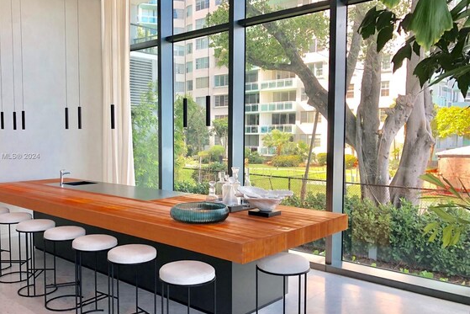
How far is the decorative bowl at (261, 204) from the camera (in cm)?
314.4
